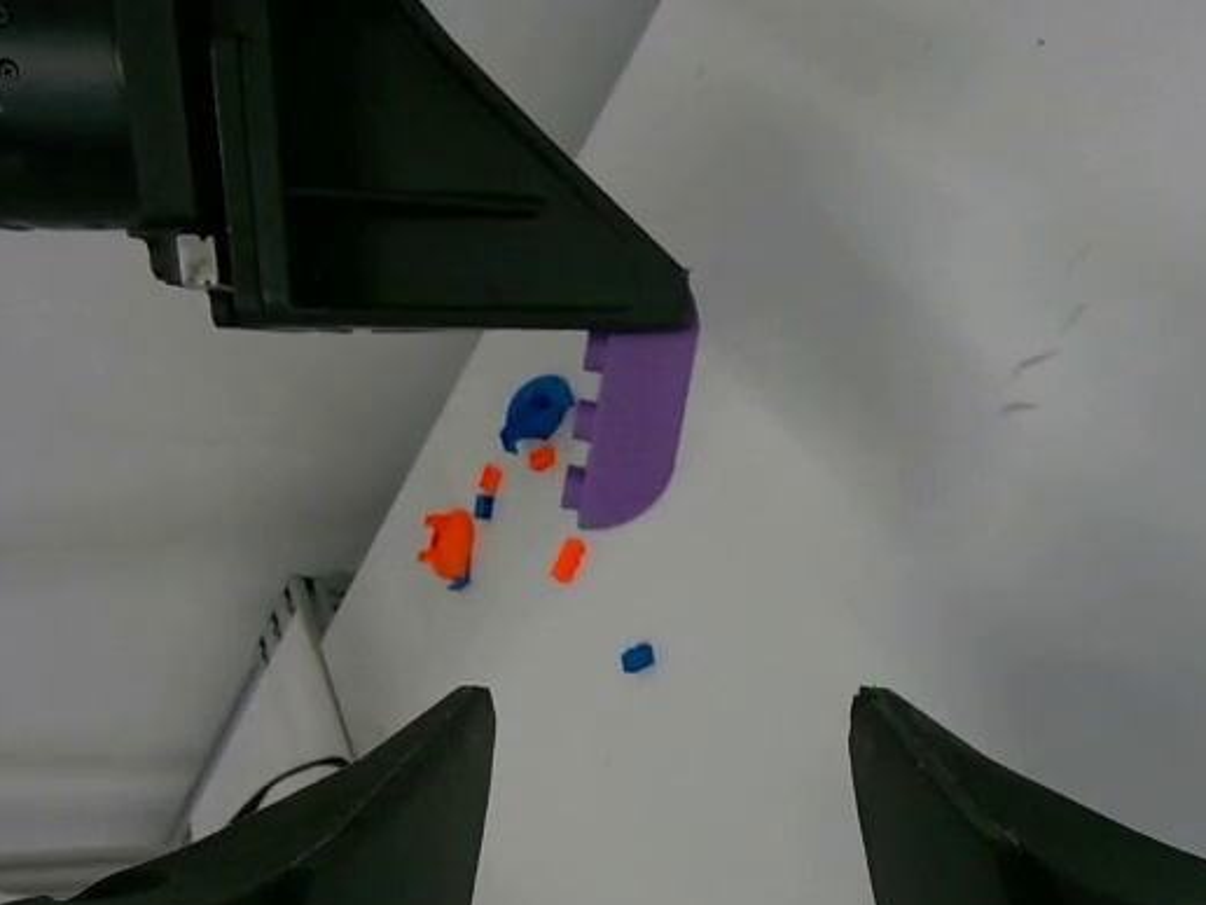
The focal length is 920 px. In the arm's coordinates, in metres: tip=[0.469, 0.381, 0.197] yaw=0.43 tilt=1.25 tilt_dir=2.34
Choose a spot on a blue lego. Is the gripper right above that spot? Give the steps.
Blue lego: at (538, 408)
Spot straight below the gripper: (1134, 755)
Gap right in the picture ~ -0.309 m
Gap up in the picture ~ 0.216 m
Picture right, in the arm's axes = (cos(yaw), sin(yaw)) = (cos(0.43), sin(0.43)) = (0.909, 0.417)
Picture up, in the arm's axes = (-sin(yaw), cos(yaw)) = (-0.417, 0.909)
Move = gap right * picture right + gap up * picture up = -0.309 * (0.909, 0.417) + 0.216 * (-0.417, 0.909) = (-0.371, 0.067) m
Goal = tip + move = (0.469, 0.381) + (-0.371, 0.067) = (0.098, 0.448) m
Length of the move = sqrt((-0.371)**2 + 0.067**2) = 0.377 m
Lined up (within 0.02 m)? 0.377 >= 0.02, so no
